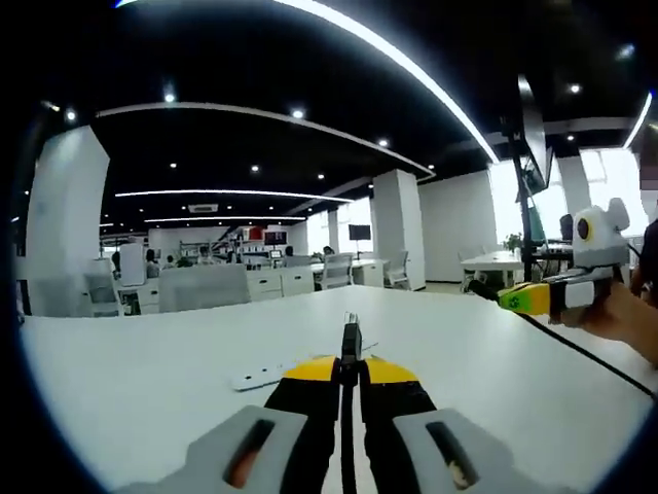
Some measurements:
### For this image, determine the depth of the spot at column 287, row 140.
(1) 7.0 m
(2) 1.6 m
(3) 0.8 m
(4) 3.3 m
(4)

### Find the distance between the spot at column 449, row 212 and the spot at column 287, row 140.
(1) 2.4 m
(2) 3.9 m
(2)

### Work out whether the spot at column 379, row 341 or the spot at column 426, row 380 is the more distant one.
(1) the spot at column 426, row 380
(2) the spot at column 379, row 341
(2)

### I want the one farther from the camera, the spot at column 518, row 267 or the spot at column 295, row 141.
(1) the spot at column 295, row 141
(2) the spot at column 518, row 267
(1)

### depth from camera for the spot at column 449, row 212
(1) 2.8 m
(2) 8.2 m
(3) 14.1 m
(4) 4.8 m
(4)

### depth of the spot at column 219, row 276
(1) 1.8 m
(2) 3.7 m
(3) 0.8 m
(3)

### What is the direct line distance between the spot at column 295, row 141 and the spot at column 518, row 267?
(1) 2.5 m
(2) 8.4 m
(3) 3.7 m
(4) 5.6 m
(3)

